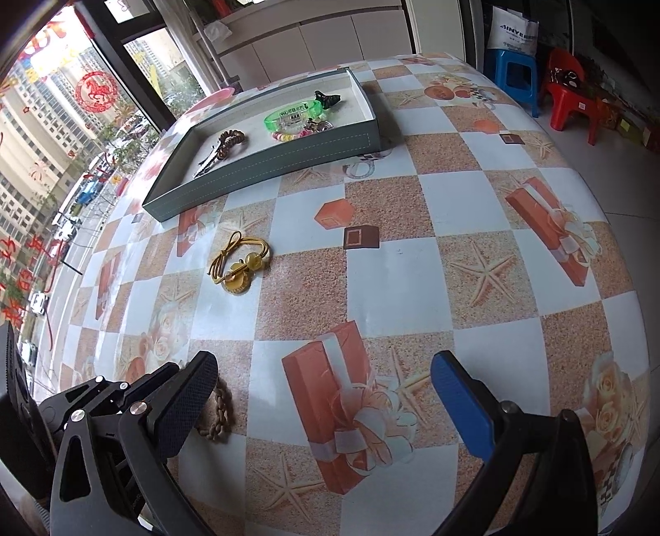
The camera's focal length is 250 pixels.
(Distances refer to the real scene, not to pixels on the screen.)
[request] Measure the straight-line distance from the spot at pixel x=119, y=294 to the spot at pixel x=379, y=115. No need to be exact.
[reply] about 388 millimetres
[request] The spot at pixel x=331, y=130 is how far from the spot at pixel x=145, y=352? No need to be exact.
[reply] about 264 millimetres
[request] Camera-to-spot at pixel x=145, y=352 range? No need to be exact.
[reply] about 190 millimetres
[request] As seen in the photo, which lies farther from the camera: the spot at pixel x=379, y=115 or the spot at pixel x=158, y=414?
[reply] the spot at pixel x=379, y=115
